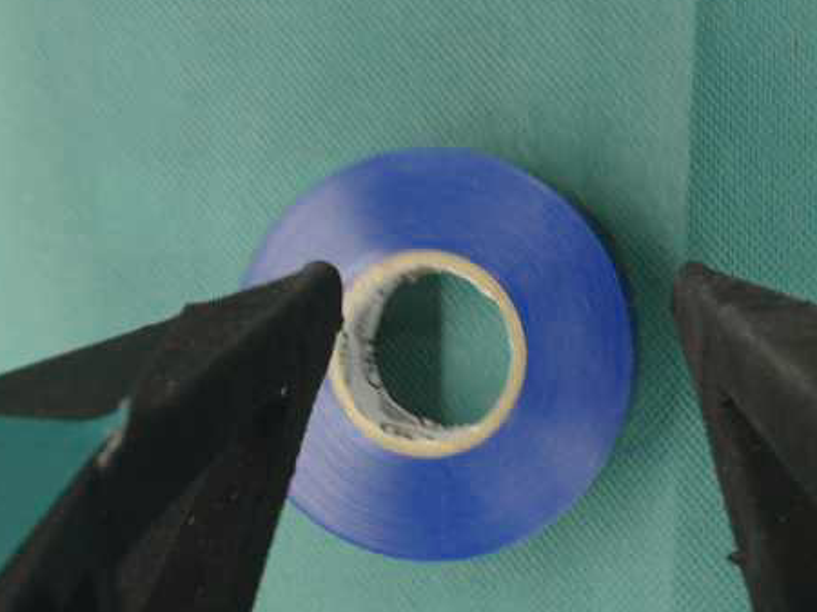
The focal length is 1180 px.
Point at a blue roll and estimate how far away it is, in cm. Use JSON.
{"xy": [405, 487], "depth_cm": 20.2}
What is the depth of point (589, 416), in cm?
19.6
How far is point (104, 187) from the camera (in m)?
0.241
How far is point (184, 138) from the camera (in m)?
0.238
